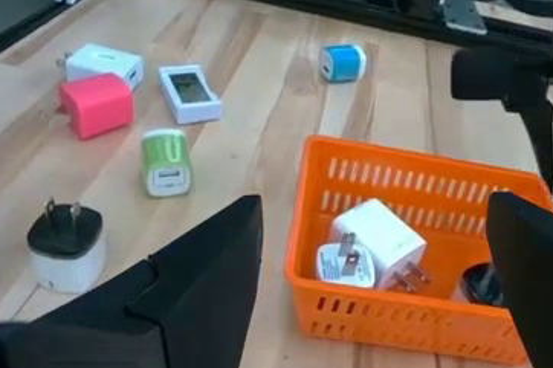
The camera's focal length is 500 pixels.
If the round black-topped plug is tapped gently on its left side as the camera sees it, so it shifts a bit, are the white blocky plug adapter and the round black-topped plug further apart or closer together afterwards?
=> closer together
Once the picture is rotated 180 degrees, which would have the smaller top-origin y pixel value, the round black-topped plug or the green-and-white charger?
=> the round black-topped plug
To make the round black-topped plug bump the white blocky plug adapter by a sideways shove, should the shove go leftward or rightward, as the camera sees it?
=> rightward
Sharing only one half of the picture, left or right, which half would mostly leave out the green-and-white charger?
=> right
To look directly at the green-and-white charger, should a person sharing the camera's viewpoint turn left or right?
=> left
